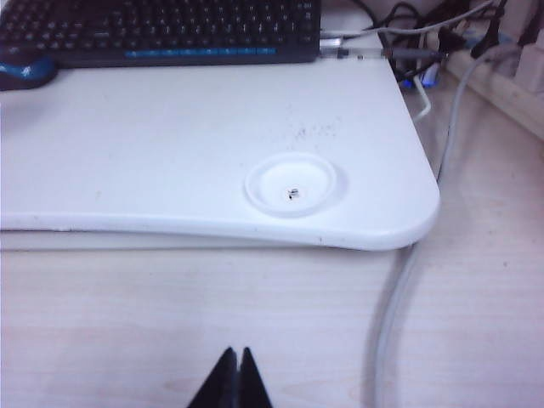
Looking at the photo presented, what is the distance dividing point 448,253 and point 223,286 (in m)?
0.179

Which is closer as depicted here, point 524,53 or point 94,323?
point 94,323

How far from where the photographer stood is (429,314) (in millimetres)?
270

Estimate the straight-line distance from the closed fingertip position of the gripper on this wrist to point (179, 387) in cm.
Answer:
17.5

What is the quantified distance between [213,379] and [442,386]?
0.204m

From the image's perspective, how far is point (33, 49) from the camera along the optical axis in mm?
455

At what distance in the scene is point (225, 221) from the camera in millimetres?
271

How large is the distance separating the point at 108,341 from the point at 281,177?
169 millimetres

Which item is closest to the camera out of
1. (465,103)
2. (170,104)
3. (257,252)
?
(257,252)

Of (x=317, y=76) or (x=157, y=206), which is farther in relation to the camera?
(x=317, y=76)

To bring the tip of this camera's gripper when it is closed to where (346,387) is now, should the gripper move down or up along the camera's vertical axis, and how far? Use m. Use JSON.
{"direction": "down", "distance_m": 0.076}

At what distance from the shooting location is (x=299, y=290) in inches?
11.46

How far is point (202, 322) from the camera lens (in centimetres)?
27.6

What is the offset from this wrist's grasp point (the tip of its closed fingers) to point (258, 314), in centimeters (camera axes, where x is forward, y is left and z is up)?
(18.2, 0.4, -4.3)

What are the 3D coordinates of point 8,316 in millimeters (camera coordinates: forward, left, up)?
(287, 200, -85)

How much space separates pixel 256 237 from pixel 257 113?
151 millimetres

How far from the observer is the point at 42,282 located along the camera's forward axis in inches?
12.18

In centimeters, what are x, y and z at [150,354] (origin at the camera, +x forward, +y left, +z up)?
(26.1, 8.5, -10.2)

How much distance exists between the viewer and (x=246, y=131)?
35.2 cm

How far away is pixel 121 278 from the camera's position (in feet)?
1.011

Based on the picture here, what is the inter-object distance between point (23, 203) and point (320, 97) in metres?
0.276

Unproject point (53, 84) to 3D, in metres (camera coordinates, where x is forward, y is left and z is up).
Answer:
(0.451, 0.260, 0.137)

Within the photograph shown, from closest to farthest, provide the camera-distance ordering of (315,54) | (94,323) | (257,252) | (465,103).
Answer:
(94,323), (257,252), (315,54), (465,103)

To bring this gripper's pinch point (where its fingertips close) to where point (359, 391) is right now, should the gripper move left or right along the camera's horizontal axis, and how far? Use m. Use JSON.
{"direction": "right", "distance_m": 0.059}

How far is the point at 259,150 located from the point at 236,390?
26.3 centimetres

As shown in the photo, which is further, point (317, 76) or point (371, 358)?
point (317, 76)

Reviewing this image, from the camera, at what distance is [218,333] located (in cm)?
26.9
